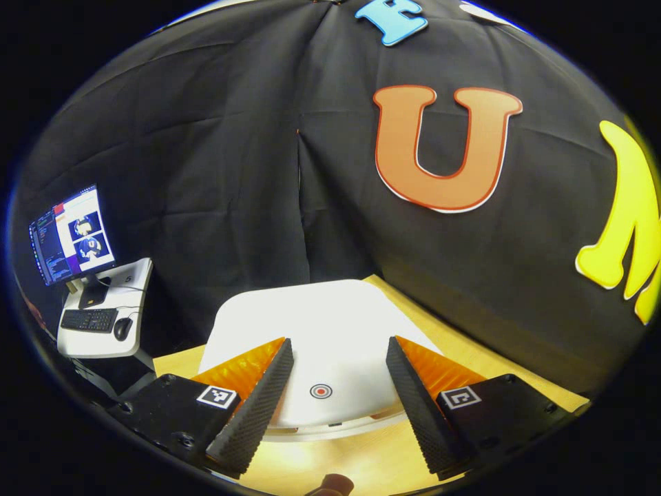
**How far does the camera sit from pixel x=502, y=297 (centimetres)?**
Close to 33 cm.

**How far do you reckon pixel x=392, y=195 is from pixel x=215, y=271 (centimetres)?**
Around 70 cm.

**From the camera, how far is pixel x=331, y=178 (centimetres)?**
Around 62 cm.

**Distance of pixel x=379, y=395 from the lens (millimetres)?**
Its depth is about 114 mm.

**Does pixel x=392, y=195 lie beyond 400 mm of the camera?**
Yes.

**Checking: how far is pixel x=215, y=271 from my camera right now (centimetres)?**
Pixel x=215, y=271 sits about 77 cm away.

